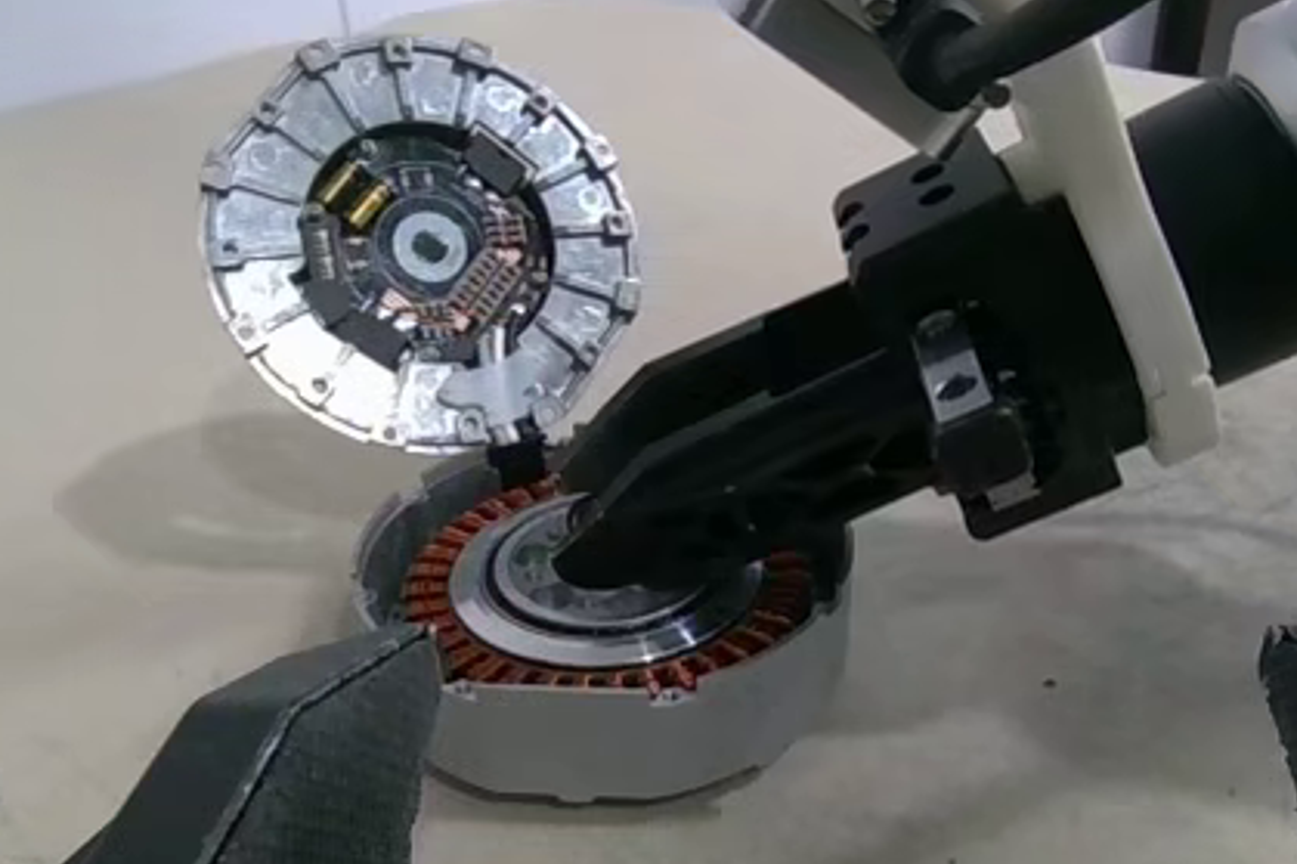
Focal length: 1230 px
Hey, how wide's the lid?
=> ~0.085 metres
